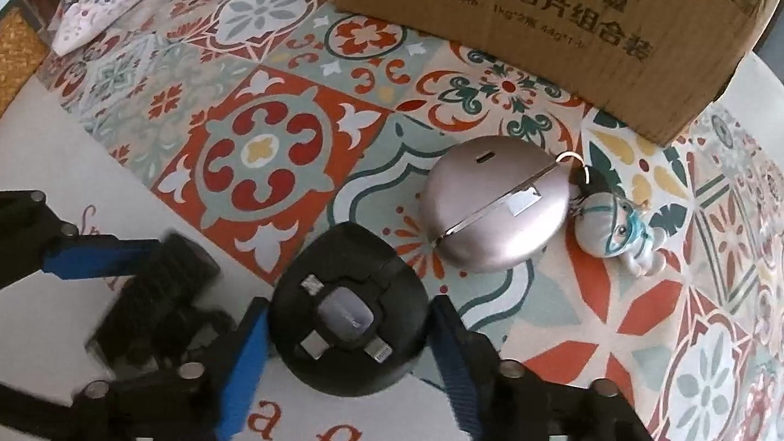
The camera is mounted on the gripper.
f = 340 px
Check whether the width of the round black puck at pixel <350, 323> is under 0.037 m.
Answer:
no
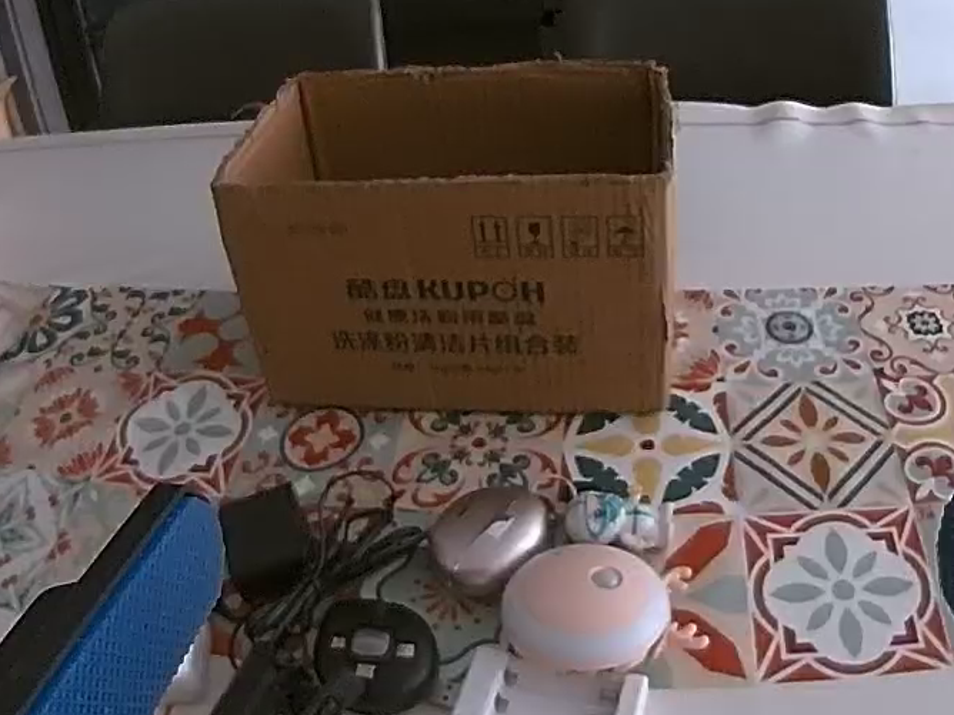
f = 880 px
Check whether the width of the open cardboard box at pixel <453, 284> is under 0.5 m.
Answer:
yes
